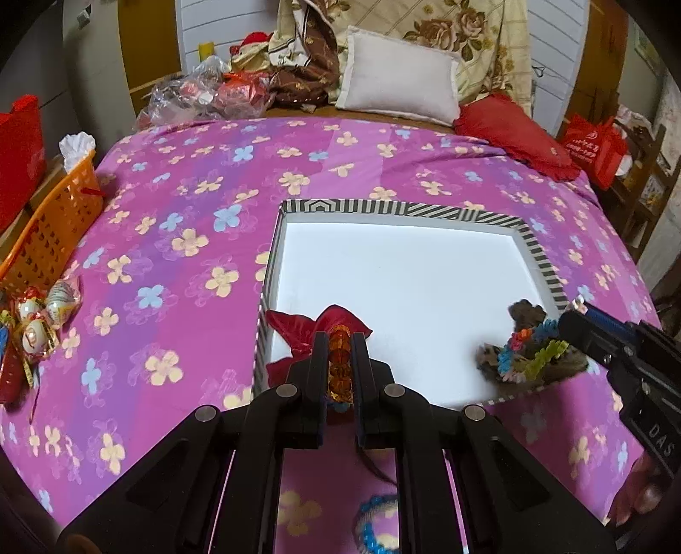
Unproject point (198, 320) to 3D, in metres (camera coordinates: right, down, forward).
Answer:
(-0.137, 0.040, 0.232)

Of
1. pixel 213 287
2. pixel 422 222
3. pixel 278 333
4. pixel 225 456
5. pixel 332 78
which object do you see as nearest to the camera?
pixel 225 456

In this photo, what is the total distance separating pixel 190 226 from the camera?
0.997 feet

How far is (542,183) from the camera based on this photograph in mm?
465

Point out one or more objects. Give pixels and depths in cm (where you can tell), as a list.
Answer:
- blue bead bracelet [375,524]
- red cushion [515,134]: 52.9 cm
- striped-rim box [549,264]: 24.9 cm
- white pillow [398,77]: 63.5 cm
- amber bead bracelet [339,362]
- red pouch [298,326]: 21.1 cm

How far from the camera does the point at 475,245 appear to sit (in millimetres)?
305

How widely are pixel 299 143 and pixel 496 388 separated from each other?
0.499 meters

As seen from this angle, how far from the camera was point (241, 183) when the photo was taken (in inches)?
14.51

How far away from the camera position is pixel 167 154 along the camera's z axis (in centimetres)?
44.5

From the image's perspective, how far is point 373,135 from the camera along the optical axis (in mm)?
477

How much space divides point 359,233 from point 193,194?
0.882 feet

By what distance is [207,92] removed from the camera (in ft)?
1.991

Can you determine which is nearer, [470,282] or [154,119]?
[470,282]

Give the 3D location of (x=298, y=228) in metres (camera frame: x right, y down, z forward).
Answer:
(-0.045, -0.060, 0.305)

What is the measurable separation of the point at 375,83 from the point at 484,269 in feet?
2.307

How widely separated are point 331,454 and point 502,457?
15.8 cm

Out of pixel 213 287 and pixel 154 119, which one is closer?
pixel 213 287

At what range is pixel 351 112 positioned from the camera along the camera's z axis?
68.5 cm
